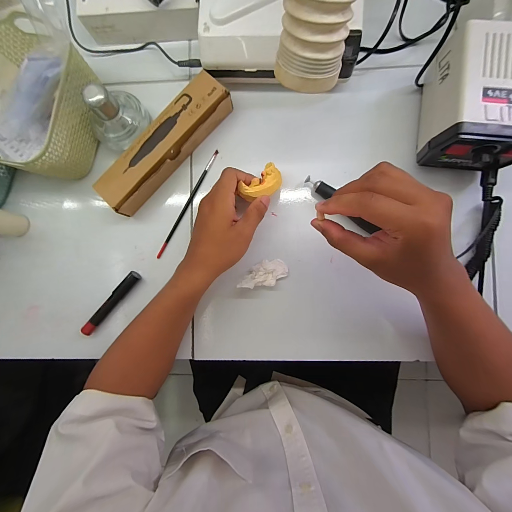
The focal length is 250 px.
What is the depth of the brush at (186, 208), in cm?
35.9
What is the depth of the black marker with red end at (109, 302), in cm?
35.5
